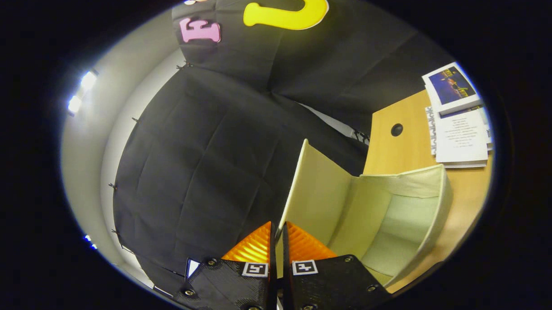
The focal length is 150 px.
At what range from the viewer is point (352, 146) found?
3.029 feet

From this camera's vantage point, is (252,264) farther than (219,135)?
No

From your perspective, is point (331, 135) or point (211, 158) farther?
point (331, 135)

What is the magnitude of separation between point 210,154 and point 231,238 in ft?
1.884

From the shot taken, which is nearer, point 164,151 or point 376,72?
point 376,72

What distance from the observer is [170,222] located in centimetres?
66.3

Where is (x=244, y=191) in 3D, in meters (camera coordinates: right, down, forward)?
(-0.175, 0.225, 0.776)

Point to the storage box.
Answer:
[439, 206]

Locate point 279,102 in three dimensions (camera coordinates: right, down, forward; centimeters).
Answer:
(2.1, -38.9, 90.5)

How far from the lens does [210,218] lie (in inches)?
28.01

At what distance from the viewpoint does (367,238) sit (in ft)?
0.799

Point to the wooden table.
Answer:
(404, 148)

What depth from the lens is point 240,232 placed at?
2.356 ft

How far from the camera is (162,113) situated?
2.619ft

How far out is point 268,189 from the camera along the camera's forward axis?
2.618 ft

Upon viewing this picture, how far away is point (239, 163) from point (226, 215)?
345 mm

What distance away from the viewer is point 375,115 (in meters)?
0.568

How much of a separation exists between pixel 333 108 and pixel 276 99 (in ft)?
1.189

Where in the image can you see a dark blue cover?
[451, 85]

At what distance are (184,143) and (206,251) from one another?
0.784m
